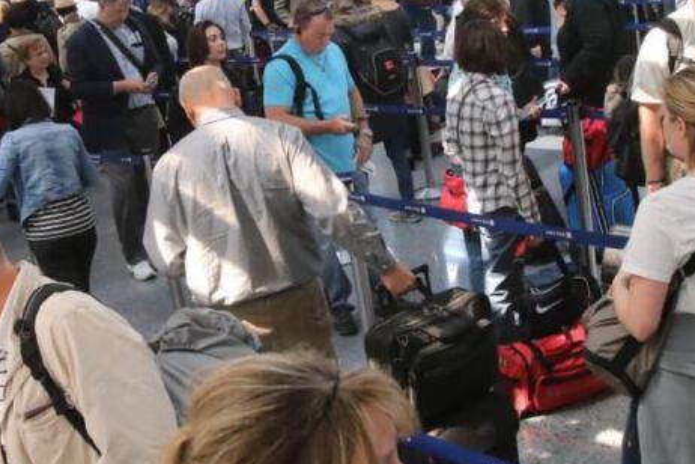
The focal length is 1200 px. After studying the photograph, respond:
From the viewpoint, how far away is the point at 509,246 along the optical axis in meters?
5.40

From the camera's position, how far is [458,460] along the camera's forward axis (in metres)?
3.34

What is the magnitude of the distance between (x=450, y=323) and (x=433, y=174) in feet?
17.3

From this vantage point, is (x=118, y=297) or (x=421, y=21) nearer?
(x=118, y=297)

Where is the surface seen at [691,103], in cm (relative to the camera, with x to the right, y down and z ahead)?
(86, -32, 299)

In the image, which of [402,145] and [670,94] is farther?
[402,145]

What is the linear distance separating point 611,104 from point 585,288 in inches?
39.5

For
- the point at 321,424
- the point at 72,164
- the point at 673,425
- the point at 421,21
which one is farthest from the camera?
the point at 421,21

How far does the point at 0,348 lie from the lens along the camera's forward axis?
2620 millimetres

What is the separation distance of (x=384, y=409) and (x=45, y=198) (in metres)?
4.38

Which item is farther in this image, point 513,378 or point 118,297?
point 118,297

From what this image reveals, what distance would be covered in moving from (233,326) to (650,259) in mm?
1054

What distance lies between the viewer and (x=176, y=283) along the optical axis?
17.8 feet

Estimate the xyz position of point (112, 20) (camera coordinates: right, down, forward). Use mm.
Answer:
(-1463, -1314, 7476)

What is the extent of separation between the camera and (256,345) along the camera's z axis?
3.13 metres

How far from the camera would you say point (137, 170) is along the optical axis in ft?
24.2

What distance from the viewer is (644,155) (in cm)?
489

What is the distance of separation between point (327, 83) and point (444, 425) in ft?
7.84

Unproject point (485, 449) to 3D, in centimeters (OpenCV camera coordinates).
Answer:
(45, 70, 390)

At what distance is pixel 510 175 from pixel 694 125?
7.76 feet

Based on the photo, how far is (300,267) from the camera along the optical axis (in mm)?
4167

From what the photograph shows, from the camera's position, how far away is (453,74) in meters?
5.78

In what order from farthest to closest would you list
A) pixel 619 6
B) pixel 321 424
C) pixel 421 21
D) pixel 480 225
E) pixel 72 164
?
pixel 421 21 → pixel 619 6 → pixel 72 164 → pixel 480 225 → pixel 321 424
